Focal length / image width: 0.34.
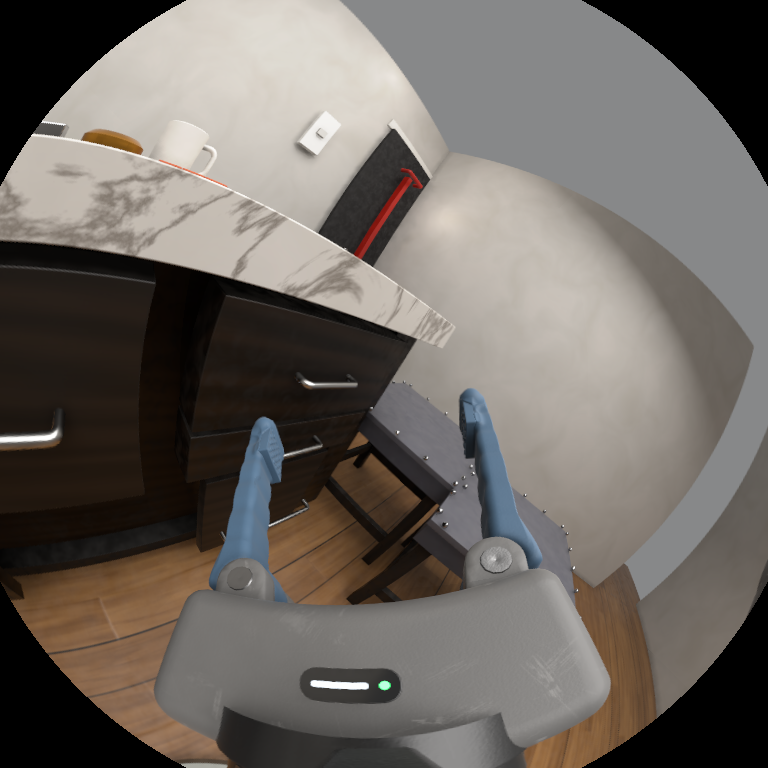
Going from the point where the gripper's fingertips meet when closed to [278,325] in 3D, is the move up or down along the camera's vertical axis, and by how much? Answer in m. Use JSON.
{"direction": "up", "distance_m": 0.102}

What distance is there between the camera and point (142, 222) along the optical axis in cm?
11.2

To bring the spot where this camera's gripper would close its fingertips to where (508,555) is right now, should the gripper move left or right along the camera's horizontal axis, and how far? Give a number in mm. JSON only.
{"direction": "right", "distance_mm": 46}

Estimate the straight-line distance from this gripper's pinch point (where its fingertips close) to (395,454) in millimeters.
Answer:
663

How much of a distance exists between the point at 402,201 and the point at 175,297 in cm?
235.0

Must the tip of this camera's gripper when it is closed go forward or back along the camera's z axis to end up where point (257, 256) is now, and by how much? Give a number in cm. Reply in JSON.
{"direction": "forward", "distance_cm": 4.5}

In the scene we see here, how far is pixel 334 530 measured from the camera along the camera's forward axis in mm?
990

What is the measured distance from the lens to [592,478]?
1.441m

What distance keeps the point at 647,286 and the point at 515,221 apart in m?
1.239

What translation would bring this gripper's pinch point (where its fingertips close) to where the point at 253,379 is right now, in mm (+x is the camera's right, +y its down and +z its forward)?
(-169, -34, 155)

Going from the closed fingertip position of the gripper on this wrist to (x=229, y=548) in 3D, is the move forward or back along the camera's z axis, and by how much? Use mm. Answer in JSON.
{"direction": "back", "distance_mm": 105}

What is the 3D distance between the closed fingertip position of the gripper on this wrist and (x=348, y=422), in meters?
0.479

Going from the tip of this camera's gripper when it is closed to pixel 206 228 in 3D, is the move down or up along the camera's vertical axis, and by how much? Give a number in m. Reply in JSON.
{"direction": "up", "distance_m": 0.163}

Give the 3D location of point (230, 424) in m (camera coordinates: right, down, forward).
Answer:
(-0.230, 0.061, 0.341)

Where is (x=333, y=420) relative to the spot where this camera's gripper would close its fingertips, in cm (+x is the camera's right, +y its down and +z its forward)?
(-10.3, 5.5, 40.3)

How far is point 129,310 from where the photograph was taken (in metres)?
0.146

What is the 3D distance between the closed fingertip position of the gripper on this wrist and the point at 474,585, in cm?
13.1

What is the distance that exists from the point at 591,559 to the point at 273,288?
2.703 meters

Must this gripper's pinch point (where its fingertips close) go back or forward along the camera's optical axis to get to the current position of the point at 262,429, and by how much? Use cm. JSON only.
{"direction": "back", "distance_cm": 2.1}

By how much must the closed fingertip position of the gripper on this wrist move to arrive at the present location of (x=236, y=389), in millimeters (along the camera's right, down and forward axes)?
(-189, -20, 141)
